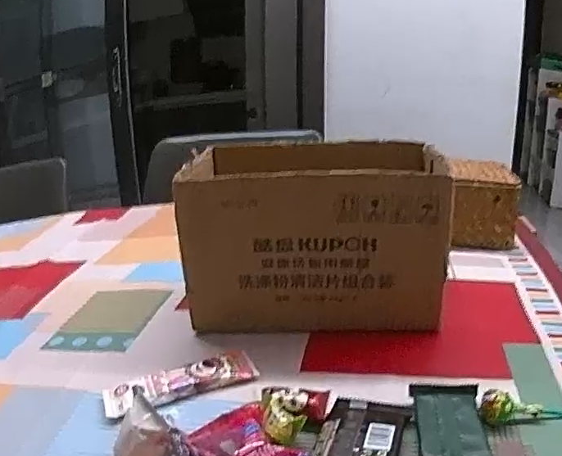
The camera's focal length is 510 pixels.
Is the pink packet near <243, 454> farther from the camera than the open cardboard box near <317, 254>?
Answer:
No
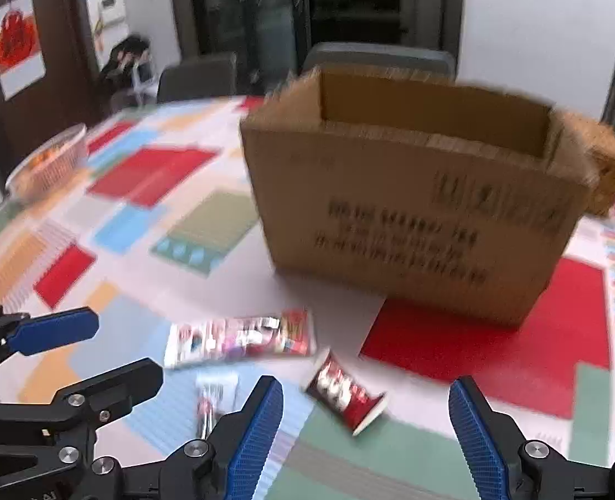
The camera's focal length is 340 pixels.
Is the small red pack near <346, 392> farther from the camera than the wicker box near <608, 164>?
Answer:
No
